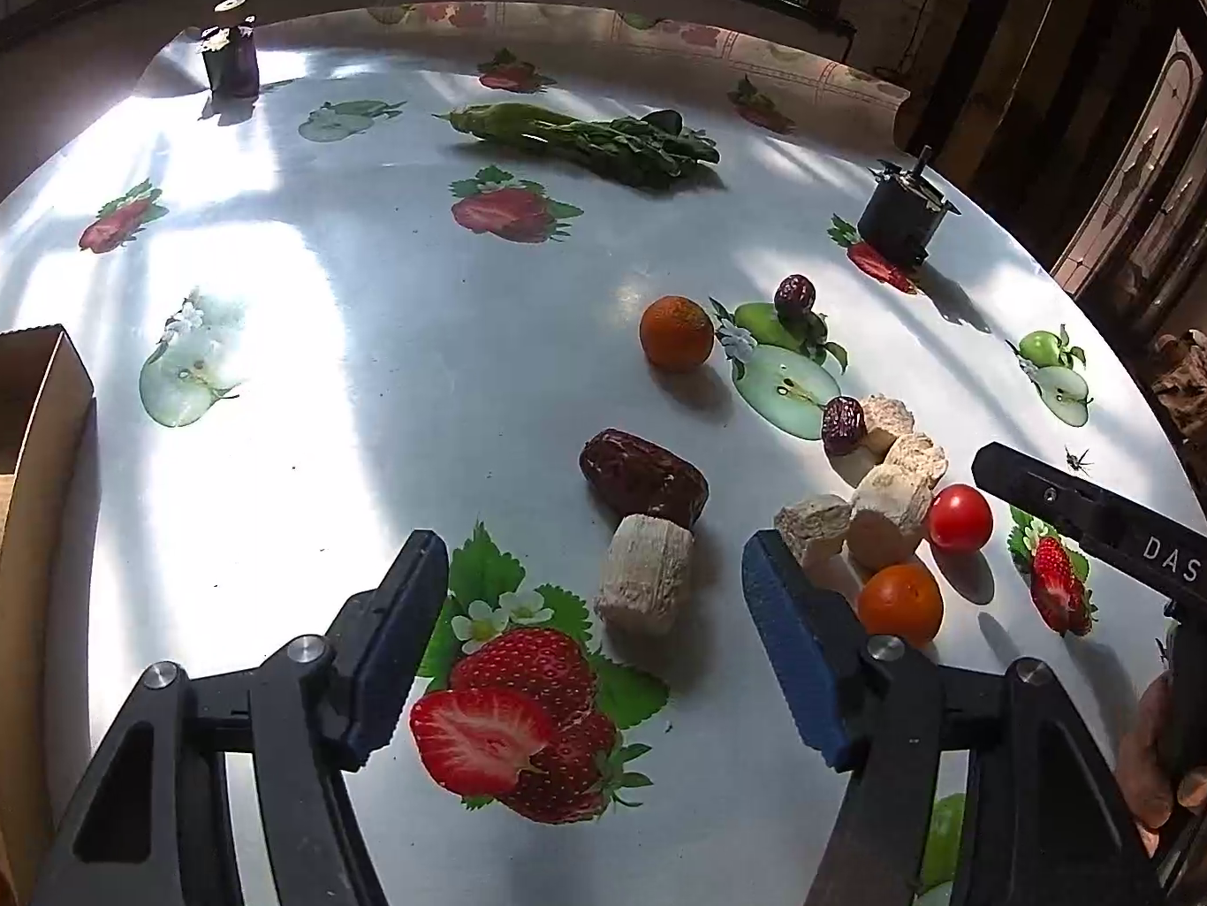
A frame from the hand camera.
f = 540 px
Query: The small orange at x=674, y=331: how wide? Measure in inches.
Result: The breadth of the small orange at x=674, y=331 is about 1.2 inches.
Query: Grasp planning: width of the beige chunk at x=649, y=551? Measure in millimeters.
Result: To fit around the beige chunk at x=649, y=551, the fingers should spread 24 millimeters.
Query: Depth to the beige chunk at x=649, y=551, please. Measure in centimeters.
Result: The beige chunk at x=649, y=551 has a depth from the camera of 14.8 centimeters.
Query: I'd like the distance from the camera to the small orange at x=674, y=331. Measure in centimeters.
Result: The estimated depth of the small orange at x=674, y=331 from the camera is 21.7 centimeters.
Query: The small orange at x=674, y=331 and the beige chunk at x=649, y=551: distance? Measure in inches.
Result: Taking depth into account, the small orange at x=674, y=331 and the beige chunk at x=649, y=551 are 3.9 inches apart.
